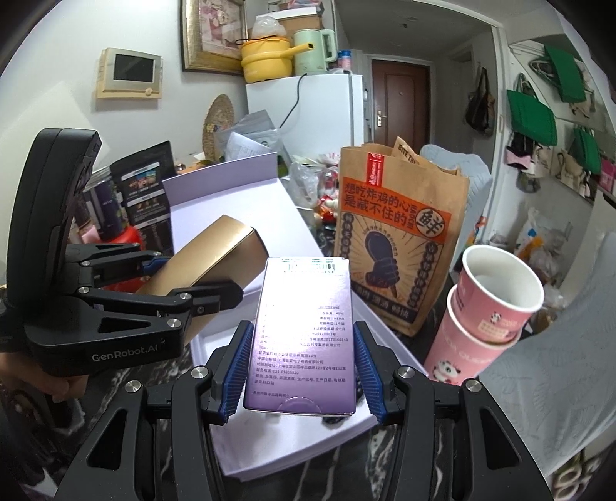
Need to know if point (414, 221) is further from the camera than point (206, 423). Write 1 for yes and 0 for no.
1

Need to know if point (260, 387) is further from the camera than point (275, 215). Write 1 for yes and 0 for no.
0

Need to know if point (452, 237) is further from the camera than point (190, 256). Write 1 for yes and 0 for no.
1

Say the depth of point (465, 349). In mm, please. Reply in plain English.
159 mm from the camera.

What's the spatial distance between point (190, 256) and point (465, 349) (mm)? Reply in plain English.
It comes to 232 mm.

